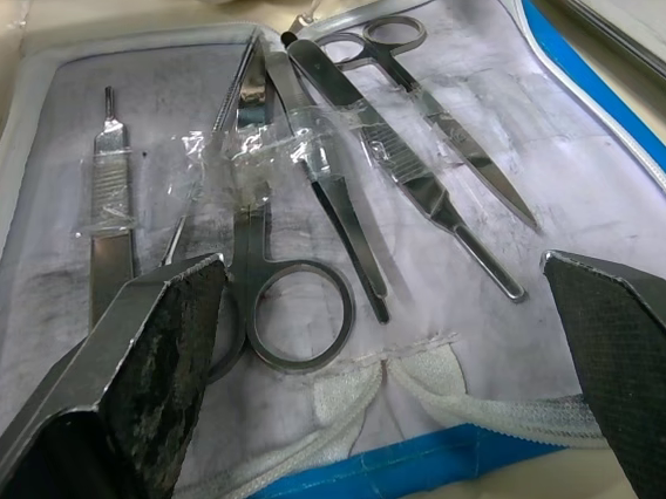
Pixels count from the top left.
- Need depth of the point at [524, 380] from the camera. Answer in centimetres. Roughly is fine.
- 9 cm
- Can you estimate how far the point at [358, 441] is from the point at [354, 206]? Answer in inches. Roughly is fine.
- 2 in
